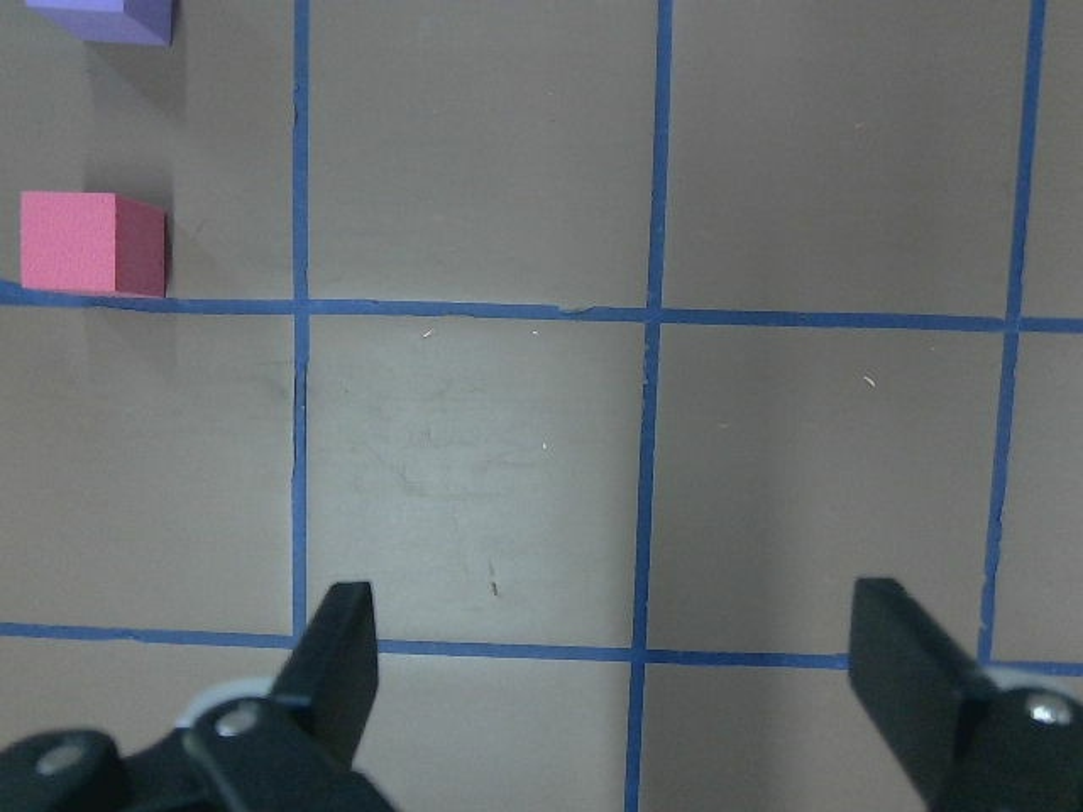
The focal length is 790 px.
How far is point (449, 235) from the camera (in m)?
0.531
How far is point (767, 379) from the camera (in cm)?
53.5
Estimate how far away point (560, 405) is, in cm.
54.0
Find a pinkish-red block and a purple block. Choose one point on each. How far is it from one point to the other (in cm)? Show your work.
Pinkish-red block: pixel (95, 244), depth ≈ 47.8 cm
Purple block: pixel (107, 26), depth ≈ 49.6 cm
Offset across the image ≈ 14.2 cm
Depth offset = 49.6 - 47.8 = 1.8 cm
Straight-line distance = √(offset across the image² + depth offset²) = √(14.2² + 1.8²) = 14.3 cm
